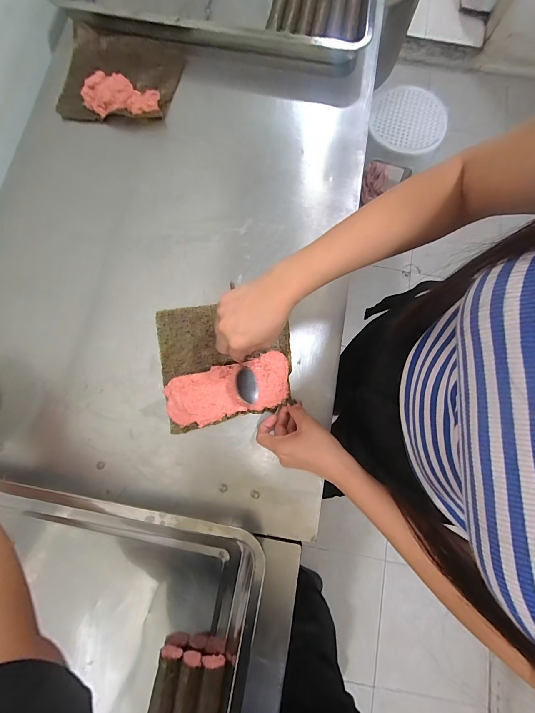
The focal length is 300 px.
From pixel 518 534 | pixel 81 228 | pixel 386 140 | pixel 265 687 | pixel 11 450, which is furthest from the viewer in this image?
pixel 386 140

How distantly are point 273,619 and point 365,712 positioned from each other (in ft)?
3.447

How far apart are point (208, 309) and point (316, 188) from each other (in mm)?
290

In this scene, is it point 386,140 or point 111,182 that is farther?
point 386,140

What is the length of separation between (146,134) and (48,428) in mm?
534

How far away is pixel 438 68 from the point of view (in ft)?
5.065

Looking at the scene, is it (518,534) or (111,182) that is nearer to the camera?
(518,534)

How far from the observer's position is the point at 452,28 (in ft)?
4.955

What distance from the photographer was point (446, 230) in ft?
1.042

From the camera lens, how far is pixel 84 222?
20.33 inches

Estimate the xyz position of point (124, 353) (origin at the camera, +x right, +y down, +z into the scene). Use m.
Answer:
(-0.220, -0.005, 0.468)

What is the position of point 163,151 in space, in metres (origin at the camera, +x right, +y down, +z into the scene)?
(-0.186, -0.369, 0.547)

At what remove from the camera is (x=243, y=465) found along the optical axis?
437 millimetres

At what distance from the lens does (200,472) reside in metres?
0.435

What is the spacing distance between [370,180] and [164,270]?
138.9 centimetres

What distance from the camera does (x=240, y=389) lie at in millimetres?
424

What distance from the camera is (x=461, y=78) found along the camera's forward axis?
5.074ft

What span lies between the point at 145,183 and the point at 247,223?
196 mm

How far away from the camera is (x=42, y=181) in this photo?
1.737 ft

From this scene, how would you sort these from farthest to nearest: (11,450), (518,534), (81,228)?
(81,228) → (11,450) → (518,534)

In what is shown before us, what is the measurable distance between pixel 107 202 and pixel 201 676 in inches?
27.48

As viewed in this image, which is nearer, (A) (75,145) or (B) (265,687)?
(B) (265,687)

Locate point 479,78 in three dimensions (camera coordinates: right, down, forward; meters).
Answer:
(1.061, -1.388, 1.519)
